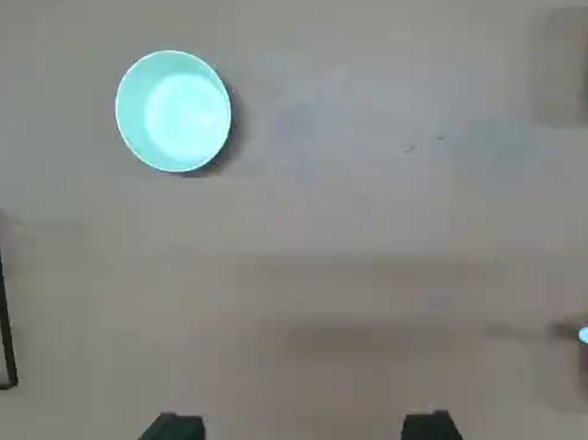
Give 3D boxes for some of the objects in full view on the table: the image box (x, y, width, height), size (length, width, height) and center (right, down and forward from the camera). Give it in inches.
- turquoise bowl: [115, 50, 116, 122]; [4.5, 4.5, 1.4]; [-5.0, -4.5, 20.8] in

